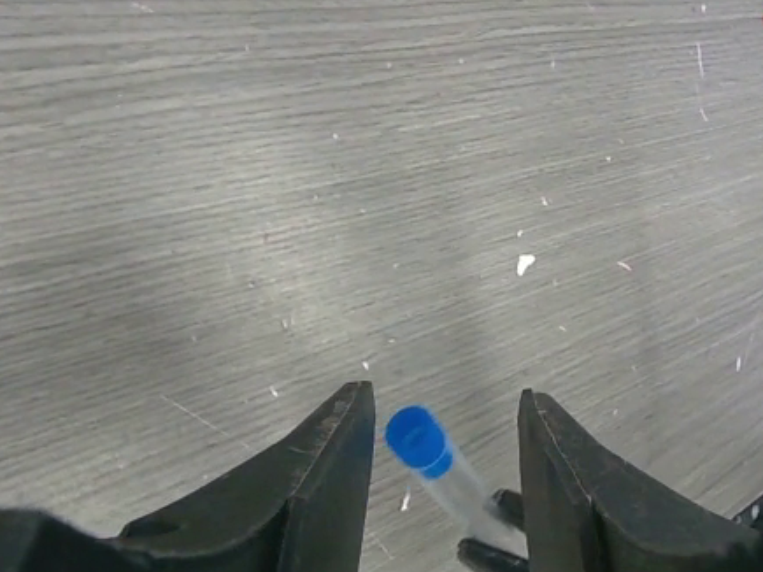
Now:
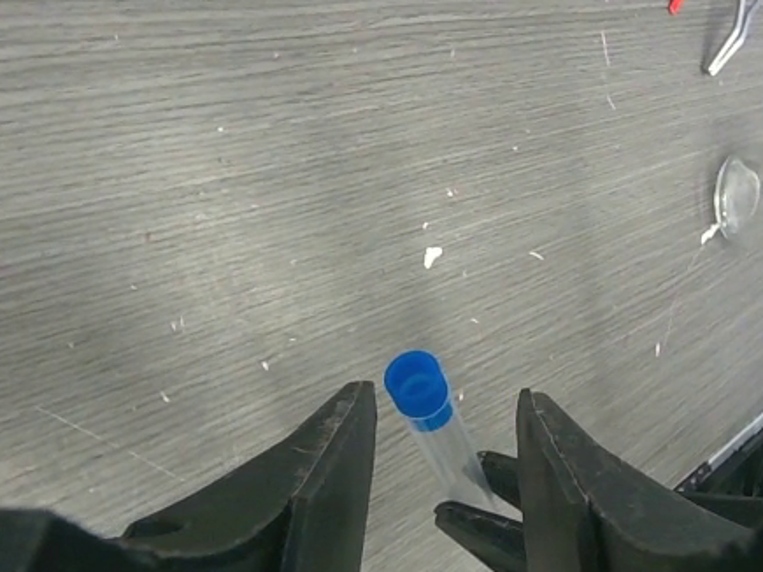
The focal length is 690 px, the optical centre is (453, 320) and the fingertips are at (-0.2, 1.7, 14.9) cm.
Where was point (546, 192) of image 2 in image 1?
[636, 202]
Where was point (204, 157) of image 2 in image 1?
[319, 162]
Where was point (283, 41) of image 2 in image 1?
[395, 52]
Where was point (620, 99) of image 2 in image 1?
[712, 110]
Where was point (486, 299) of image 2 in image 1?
[574, 307]
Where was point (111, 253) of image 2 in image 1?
[232, 253]
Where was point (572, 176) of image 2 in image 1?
[662, 187]
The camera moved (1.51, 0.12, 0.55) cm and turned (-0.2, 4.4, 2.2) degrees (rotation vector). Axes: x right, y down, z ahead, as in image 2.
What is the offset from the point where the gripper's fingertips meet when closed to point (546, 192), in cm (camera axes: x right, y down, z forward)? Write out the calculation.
Match in image 1: (636, 202)
Lens distortion: small
Without the rotation = (636, 202) rotated by (0.2, -4.4, -2.2) degrees = (576, 196)
Disparity in x = 576 − 546 = 30 px
Pixels from centre = 576 − 453 = 123 px
Depth = (focal length × move right − pixels from centre × move ahead) / disparity = (690 × 1.51 − 123 × 0.55) / 30 = (1041.9 − 67.65) / 30 = 974.25 / 30 = 32.5 cm
Right of the camera = (x − centre x) × depth / focal length = (546 − 453) × 32.5 / 690 = 4.4 cm
Down from the camera = (y − centre y) × depth / focal length = (192 − 320) × 32.5 / 690 = -6.0 cm
From the fingertips = (right, down, depth) − fingertips = (4.4, -6.0, 32.5) − (-0.2, 1.7, 14.9) = (4.6, -7.7, 17.6) cm
If I closed now, would that point be between the fingertips? no
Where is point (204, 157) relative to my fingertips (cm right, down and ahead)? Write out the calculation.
Match in image 1: (319, 162)
Lens distortion: small
Without the rotation = (319, 162) rotated by (0.2, -4.4, -2.2) degrees = (257, 163)
Disparity in x = 257 − 204 = 53 px
Pixels from centre = 257 − 453 = -196 px
Depth = (focal length × move right − pixels from centre × move ahead) / disparity = (690 × 1.51 − (-196) × 0.55) / 53 = (1041.9 − (-107.8)) / 53 = 1149.7 / 53 = 21.7 cm
Right of the camera = (x − centre x) × depth / focal length = (204 − 453) × 21.7 / 690 = -7.8 cm
Down from the camera = (y − centre y) × depth / focal length = (157 − 320) × 21.7 / 690 = -5.1 cm
From the fingertips = (right, down, depth) − fingertips = (-7.8, -5.1, 21.7) − (-0.2, 1.7, 14.9) = (-7.6, -6.8, 6.8) cm
If I closed now, would that point be between the fingertips? no
